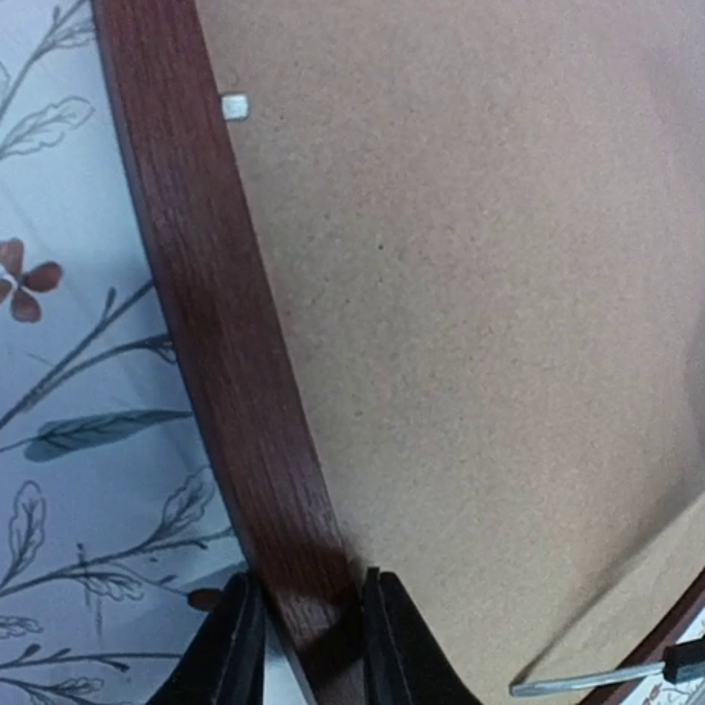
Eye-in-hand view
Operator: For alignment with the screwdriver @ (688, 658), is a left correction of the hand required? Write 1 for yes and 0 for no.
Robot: 0
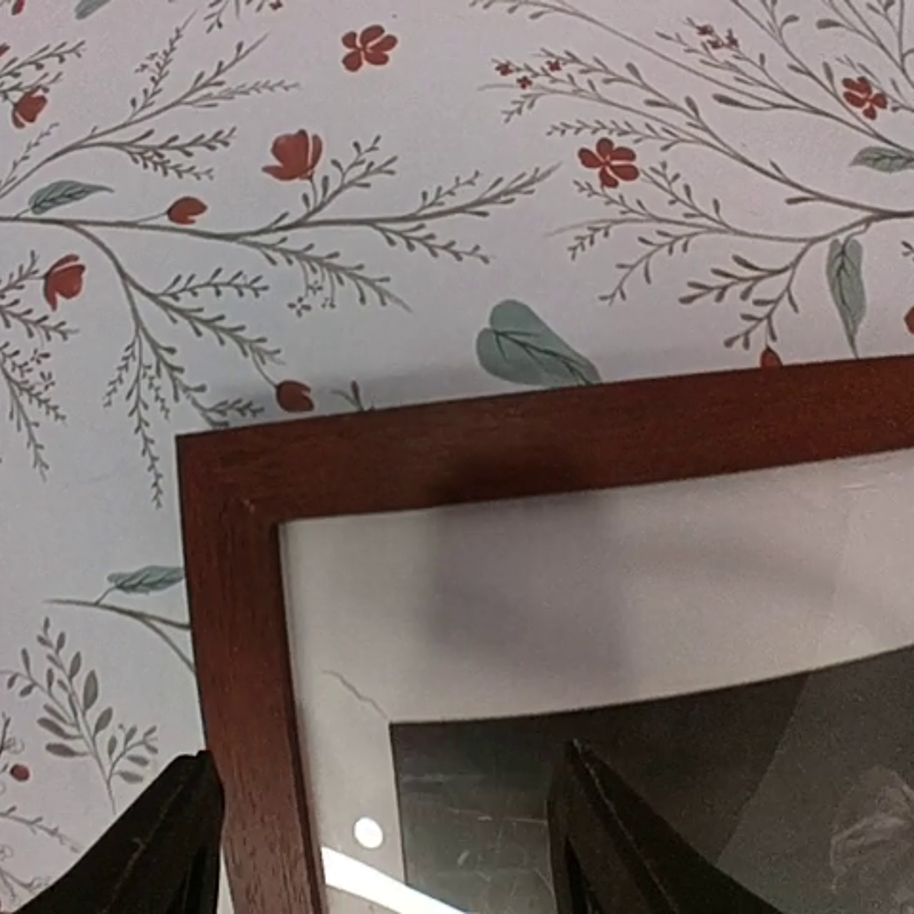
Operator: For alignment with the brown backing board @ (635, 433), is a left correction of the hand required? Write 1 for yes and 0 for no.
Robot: 0
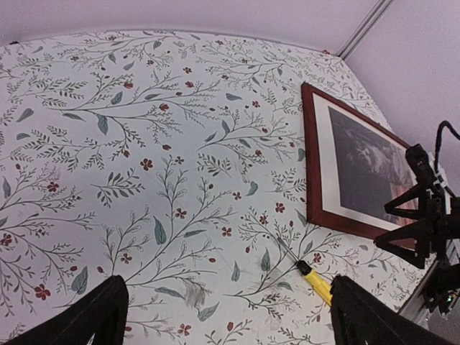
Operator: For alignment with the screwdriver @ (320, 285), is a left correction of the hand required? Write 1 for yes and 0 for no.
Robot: 0
